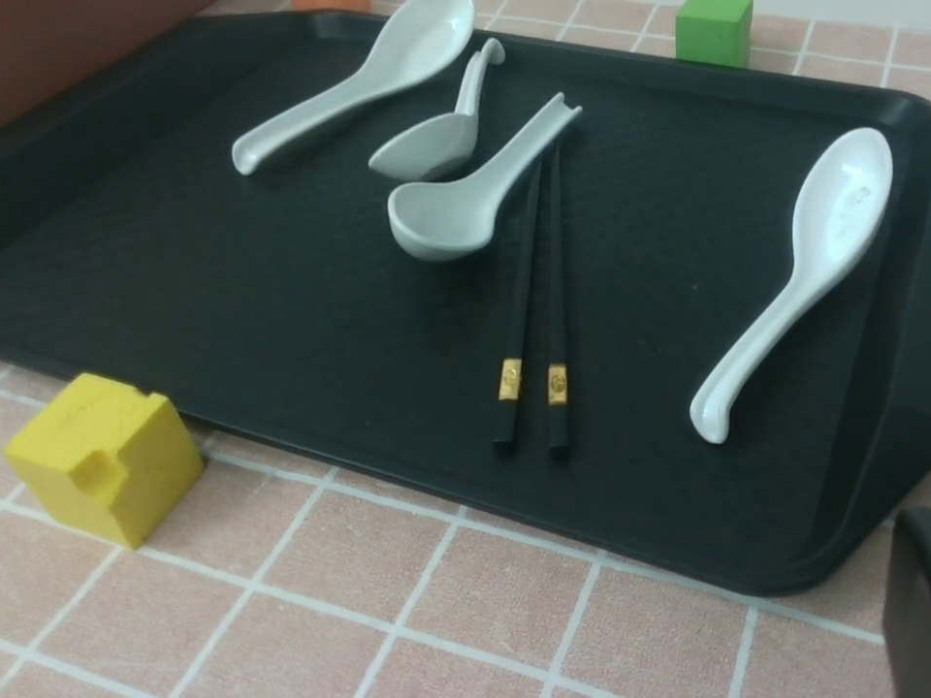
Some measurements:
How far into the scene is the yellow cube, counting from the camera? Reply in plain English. The depth is 26.9 cm.
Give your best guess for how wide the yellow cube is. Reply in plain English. 5.4 cm or so.
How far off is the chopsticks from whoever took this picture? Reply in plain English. Its depth is about 36.1 cm.
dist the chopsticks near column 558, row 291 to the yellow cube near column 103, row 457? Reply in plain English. Roughly 17.4 cm.
